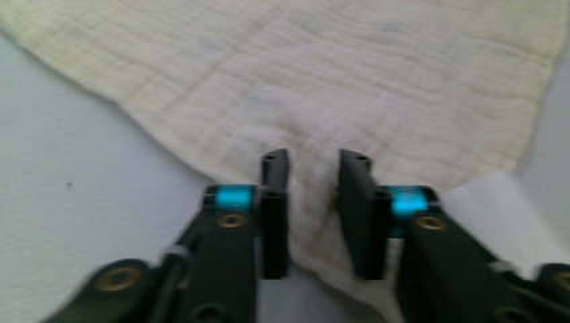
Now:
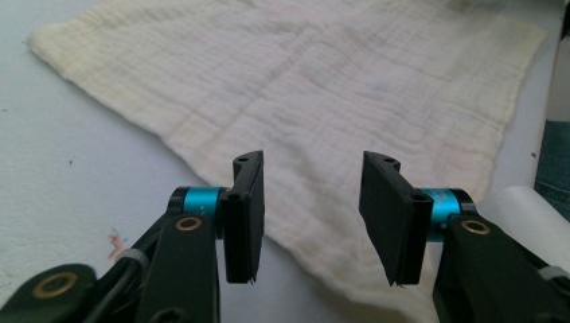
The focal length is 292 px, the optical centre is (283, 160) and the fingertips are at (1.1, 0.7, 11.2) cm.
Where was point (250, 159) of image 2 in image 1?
[277, 157]
